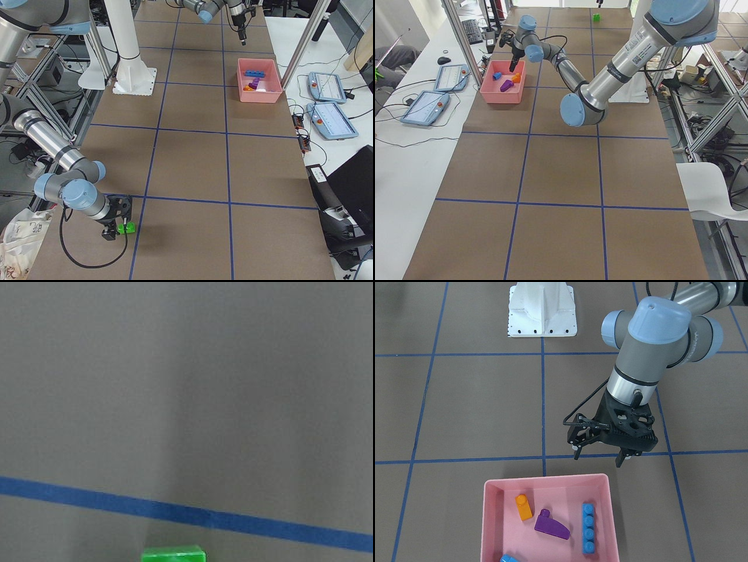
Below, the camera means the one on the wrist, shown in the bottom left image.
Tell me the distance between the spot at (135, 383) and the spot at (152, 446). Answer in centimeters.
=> roughly 3.9cm
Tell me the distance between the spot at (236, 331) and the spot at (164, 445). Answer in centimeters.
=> roughly 8.2cm
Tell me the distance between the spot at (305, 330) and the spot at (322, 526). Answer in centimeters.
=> roughly 11.7cm
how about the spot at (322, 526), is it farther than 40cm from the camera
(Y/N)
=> N
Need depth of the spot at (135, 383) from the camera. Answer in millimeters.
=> 277mm, roughly.
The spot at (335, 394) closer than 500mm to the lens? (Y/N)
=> Y
